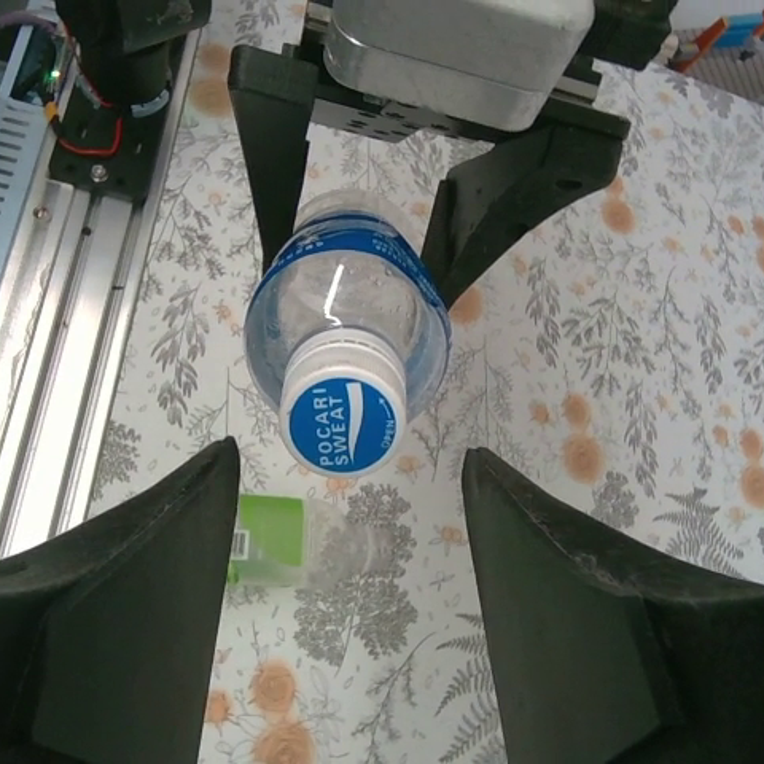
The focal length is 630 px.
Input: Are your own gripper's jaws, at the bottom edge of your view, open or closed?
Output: They are open.
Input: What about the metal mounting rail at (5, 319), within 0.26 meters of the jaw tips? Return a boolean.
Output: False
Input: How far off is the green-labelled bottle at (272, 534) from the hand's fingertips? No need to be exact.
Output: Approximately 0.25 meters.
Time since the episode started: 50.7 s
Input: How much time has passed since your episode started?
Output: 50.7 seconds have passed since the episode started.
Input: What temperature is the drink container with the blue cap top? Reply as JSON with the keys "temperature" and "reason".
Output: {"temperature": null, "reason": "I can't tell the temperature from a photo."}
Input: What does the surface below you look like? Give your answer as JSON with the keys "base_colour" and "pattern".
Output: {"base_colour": "white", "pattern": "grey plants and orange flowers"}
